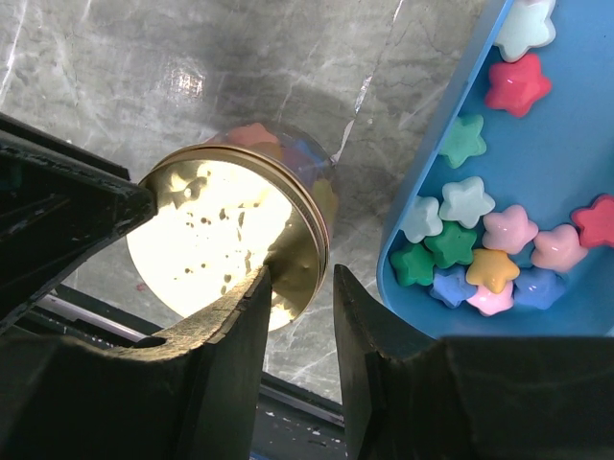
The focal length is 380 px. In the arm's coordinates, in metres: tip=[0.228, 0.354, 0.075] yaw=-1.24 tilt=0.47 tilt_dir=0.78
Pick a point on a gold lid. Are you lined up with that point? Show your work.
Gold lid: at (235, 213)
Going straight down, the gripper lands at: (300, 274)
Gap right in the image: about -0.023 m
Gap up in the image: about 0.026 m
Image right, in the arm's axes = (cos(yaw), sin(yaw)) = (cos(-1.24), sin(-1.24)) = (0.325, -0.946)
Image up, in the arm's axes = (-sin(yaw), cos(yaw)) = (0.946, 0.325)
Move = gap right * image right + gap up * image up = -0.023 * (0.325, -0.946) + 0.026 * (0.946, 0.325) = (0.017, 0.030) m
Goal = tip + move = (0.228, 0.354) + (0.017, 0.030) = (0.245, 0.384) m
Length of the move = sqrt(0.017^2 + 0.030^2) = 0.034 m
Lined up (within 0.02 m)? 0.034 >= 0.02, so no
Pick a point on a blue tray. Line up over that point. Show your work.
Blue tray: at (547, 163)
Going straight down, the gripper lands at: (300, 274)
Gap right in the image: about 0.099 m
Gap up in the image: about 0.035 m
Image right, in the arm's axes = (cos(yaw), sin(yaw)) = (cos(-1.24), sin(-1.24)) = (0.325, -0.946)
Image up, in the arm's axes = (-sin(yaw), cos(yaw)) = (0.946, 0.325)
Move = gap right * image right + gap up * image up = 0.099 * (0.325, -0.946) + 0.035 * (0.946, 0.325) = (0.065, -0.082) m
Goal = tip + move = (0.228, 0.354) + (0.065, -0.082) = (0.293, 0.272) m
Length of the move = sqrt(0.065^2 + (-0.082)^2) = 0.105 m
Lined up to begin with (within 0.02 m)? 0.105 >= 0.02, so no
